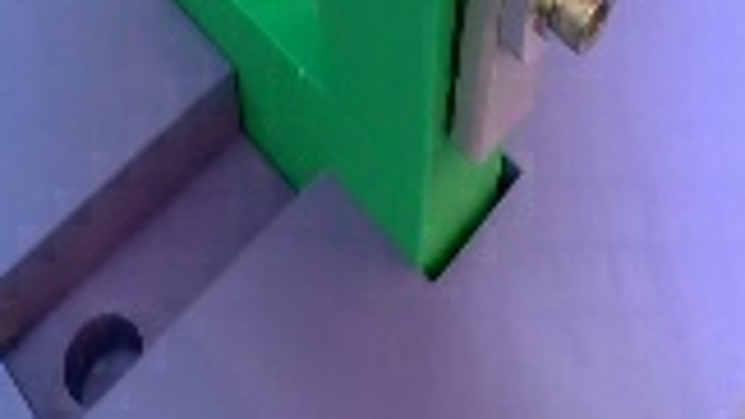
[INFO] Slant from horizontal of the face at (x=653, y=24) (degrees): 1
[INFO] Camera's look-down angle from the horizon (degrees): 56
